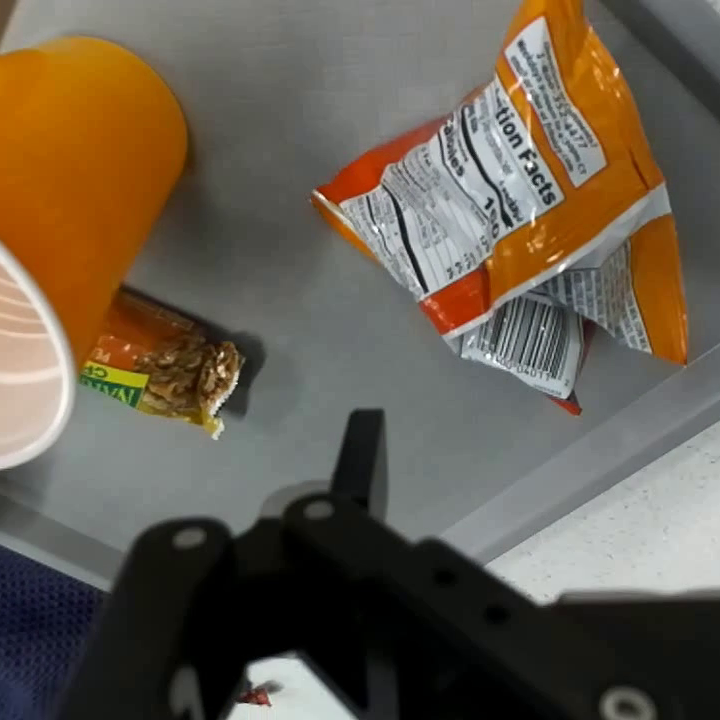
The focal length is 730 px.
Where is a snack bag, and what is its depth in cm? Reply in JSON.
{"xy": [156, 366], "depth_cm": 27.9}
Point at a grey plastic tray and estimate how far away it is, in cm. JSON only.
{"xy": [303, 78], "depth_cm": 23.5}
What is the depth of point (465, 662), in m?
0.080
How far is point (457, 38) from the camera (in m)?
0.222
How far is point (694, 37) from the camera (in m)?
0.215
